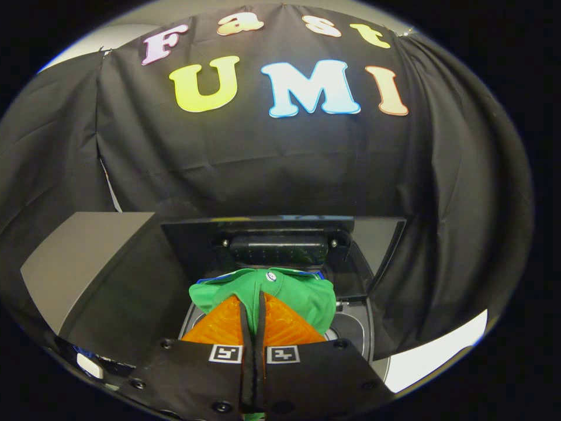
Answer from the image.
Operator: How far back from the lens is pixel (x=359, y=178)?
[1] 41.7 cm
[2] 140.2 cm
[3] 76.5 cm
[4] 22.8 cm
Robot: [3]
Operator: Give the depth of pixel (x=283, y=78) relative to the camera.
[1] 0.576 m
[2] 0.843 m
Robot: [1]
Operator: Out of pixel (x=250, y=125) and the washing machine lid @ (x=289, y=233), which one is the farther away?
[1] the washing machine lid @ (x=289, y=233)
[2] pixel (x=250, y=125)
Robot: [2]
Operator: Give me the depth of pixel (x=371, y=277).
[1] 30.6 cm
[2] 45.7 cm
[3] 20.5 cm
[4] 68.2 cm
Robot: [1]
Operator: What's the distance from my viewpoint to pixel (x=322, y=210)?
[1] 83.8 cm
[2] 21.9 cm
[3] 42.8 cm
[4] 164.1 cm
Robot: [1]
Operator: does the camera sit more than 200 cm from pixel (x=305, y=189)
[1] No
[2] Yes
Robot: [1]
